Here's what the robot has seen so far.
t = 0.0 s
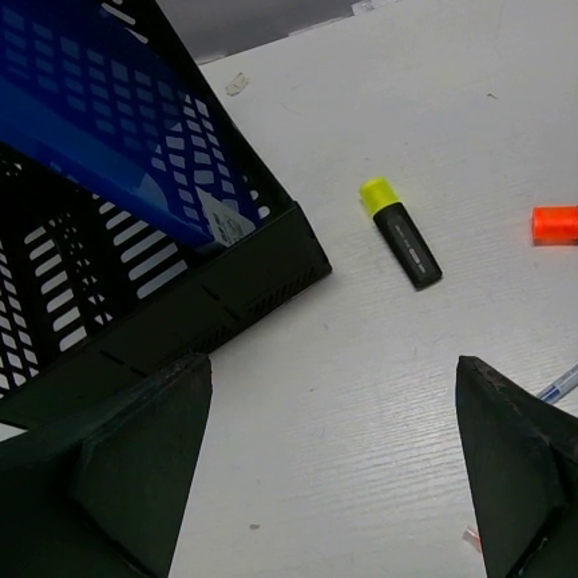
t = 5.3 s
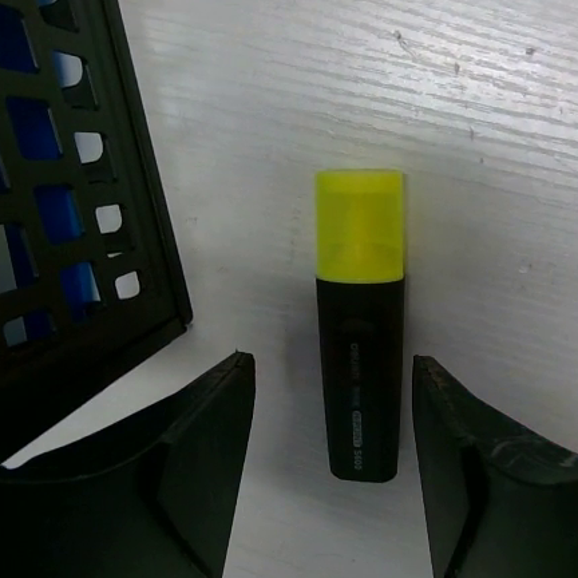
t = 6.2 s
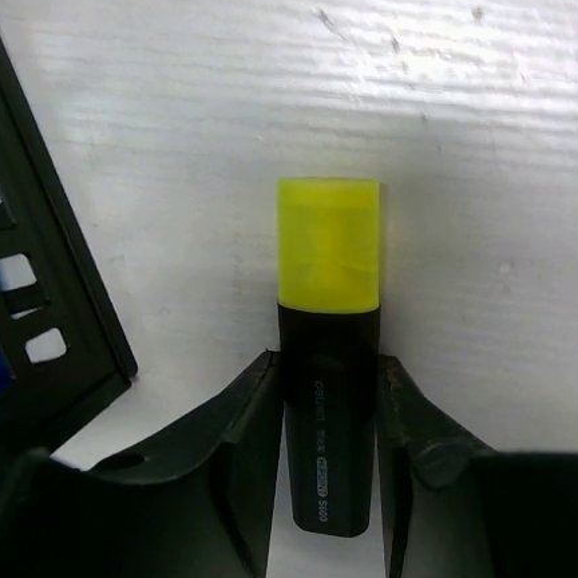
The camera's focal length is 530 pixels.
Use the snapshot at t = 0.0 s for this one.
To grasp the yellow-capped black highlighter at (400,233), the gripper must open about 2.6 centimeters.
